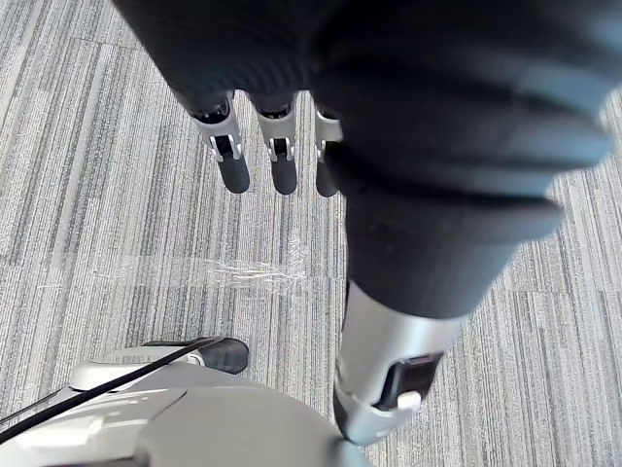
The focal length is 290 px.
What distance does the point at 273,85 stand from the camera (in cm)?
6.2

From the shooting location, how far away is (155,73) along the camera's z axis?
65.0cm

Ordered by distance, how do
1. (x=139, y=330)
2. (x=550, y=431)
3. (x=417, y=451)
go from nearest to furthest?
1. (x=139, y=330)
2. (x=417, y=451)
3. (x=550, y=431)

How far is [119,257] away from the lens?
550mm

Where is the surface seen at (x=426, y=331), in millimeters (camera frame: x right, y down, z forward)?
(25, 20, 68)

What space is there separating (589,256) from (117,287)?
1.227 metres

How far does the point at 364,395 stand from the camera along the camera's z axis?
0.088 m

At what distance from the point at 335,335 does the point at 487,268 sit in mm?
582

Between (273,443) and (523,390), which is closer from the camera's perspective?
(273,443)

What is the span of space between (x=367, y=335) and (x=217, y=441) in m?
0.117

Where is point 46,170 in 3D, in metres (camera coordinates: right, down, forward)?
(-0.518, -0.136, 0.554)

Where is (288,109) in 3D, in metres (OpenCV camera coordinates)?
(-0.013, -0.054, 0.119)

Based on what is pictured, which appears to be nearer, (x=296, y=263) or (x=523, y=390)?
(x=296, y=263)

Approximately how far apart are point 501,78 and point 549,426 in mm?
958

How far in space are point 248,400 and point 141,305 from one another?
0.456 m

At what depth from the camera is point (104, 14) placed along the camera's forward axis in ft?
2.147

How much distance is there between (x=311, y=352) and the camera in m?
0.589

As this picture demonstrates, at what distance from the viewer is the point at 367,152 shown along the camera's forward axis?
5.2 cm

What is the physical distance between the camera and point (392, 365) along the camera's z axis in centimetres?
7.7

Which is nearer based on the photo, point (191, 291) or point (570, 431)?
point (191, 291)

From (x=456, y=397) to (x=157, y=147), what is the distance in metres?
0.830

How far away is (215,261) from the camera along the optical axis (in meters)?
0.586

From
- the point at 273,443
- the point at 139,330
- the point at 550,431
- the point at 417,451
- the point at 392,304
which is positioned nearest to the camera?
the point at 392,304
